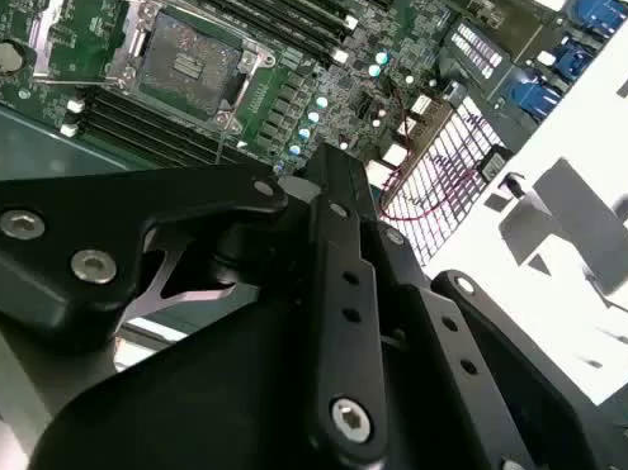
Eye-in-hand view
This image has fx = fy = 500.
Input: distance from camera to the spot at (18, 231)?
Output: 7.3 cm
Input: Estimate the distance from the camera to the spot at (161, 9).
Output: 31.1 cm
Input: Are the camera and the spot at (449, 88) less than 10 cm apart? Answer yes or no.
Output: No
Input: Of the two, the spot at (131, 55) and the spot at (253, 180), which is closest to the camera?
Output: The spot at (253, 180)
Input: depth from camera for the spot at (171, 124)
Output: 35.7 cm
